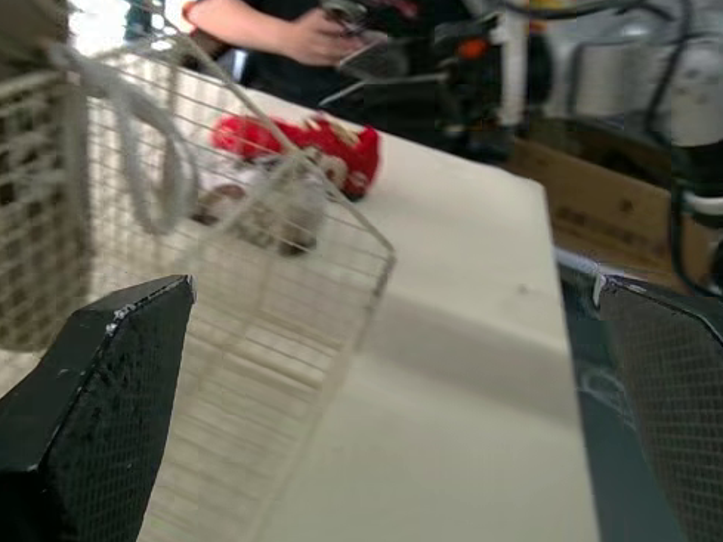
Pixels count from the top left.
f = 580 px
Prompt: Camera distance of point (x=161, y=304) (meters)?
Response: ~0.086 meters

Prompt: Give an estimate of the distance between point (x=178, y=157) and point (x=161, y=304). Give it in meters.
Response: ~0.146 meters

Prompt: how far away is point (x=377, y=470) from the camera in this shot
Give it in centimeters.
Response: ~33.0 centimeters

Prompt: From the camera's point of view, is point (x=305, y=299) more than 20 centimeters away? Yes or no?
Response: Yes

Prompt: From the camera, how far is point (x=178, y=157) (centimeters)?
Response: ~21.7 centimeters

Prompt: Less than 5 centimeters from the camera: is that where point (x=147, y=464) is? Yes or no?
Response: No

